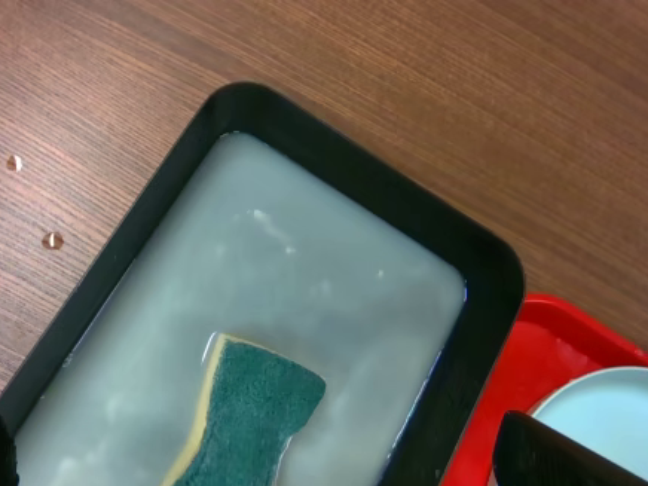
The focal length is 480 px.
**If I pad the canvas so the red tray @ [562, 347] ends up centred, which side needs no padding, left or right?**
left

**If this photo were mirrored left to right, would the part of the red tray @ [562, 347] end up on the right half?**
no

